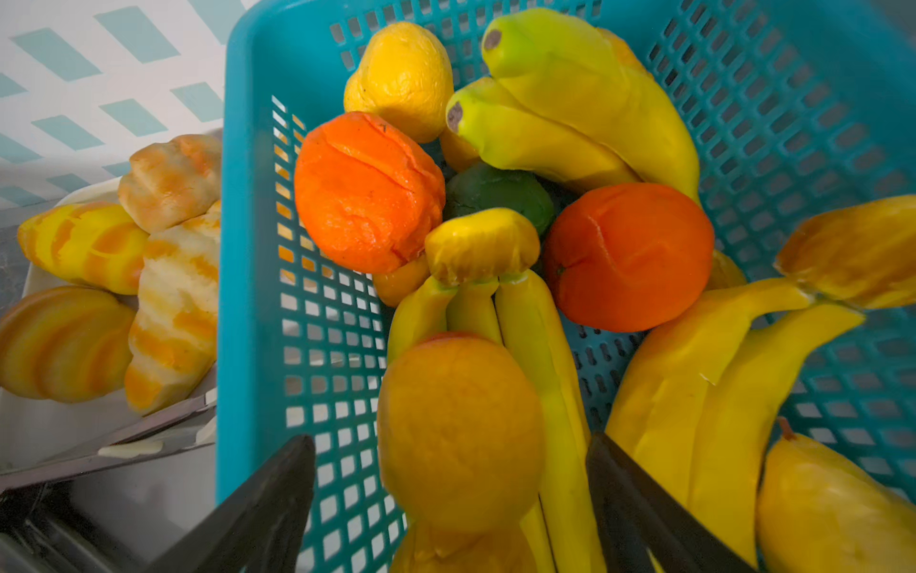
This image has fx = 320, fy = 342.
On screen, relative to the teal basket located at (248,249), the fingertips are lower.
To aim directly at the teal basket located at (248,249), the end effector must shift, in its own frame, up.
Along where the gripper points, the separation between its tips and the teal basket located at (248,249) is 5.5 cm.
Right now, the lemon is 16.3 cm from the gripper tips.
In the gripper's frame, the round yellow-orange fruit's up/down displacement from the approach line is 0.5 cm up.
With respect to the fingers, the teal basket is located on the left.
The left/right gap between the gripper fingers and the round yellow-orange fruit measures 0.4 cm right.
